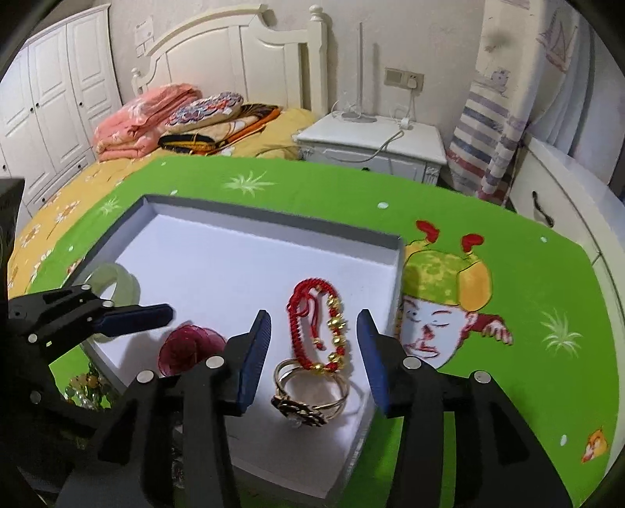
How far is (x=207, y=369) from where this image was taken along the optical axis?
71 mm

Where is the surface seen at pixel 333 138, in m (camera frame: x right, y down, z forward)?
(0.068, -0.414, 0.758)

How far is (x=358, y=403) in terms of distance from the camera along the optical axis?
0.387ft

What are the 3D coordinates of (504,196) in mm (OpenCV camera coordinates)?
(553, -180, 524)

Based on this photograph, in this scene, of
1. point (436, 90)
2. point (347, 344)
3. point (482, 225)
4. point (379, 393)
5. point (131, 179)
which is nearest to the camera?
point (379, 393)

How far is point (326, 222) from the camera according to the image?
177mm

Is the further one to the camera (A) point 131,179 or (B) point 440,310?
(A) point 131,179

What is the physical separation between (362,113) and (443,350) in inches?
43.26

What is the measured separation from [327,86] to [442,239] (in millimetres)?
1082

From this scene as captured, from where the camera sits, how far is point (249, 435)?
0.107 m

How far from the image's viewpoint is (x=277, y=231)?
200 millimetres

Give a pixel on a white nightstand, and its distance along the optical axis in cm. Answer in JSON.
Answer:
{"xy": [375, 144], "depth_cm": 71.1}

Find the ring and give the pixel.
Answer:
(309, 394)

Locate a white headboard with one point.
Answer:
[242,50]

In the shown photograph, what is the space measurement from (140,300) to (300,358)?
0.501ft

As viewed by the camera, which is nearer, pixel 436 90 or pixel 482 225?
pixel 482 225

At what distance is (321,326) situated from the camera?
152 mm

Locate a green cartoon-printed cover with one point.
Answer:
(528,281)

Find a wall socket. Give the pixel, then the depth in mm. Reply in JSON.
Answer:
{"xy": [405, 81], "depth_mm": 795}

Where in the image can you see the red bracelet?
(315, 330)

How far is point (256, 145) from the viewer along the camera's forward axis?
2.601 ft

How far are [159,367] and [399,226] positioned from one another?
22.9 centimetres

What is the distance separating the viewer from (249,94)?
1.052 m
